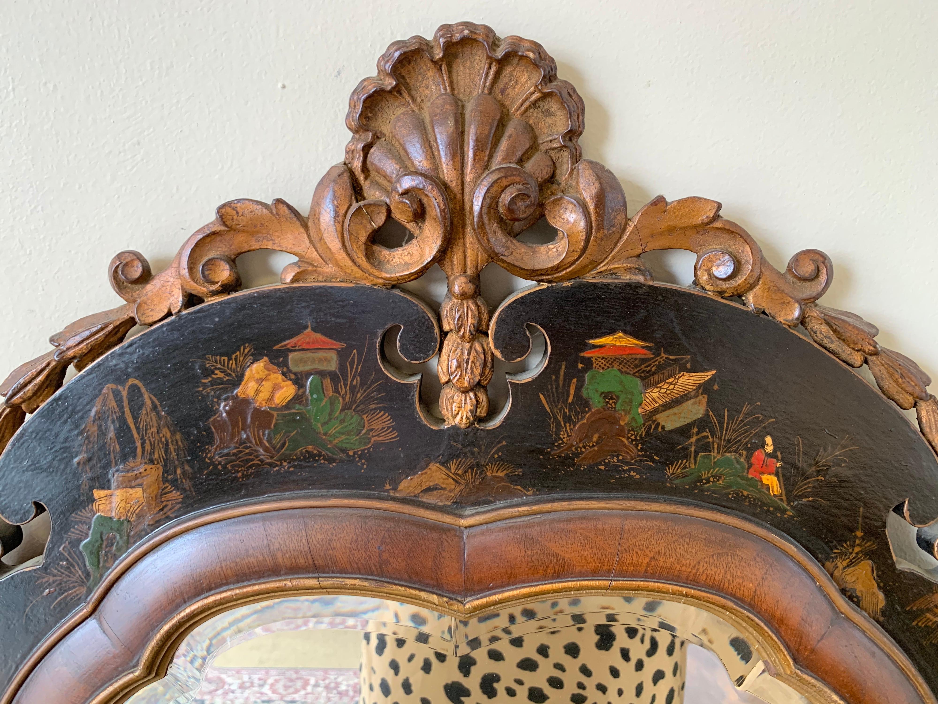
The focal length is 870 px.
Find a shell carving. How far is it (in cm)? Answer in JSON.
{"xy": [469, 180], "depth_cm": 41.7}
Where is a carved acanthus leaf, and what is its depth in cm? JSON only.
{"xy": [720, 257], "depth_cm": 43.5}
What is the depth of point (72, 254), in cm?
44.7
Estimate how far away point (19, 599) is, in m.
0.449
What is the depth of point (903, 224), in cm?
46.6
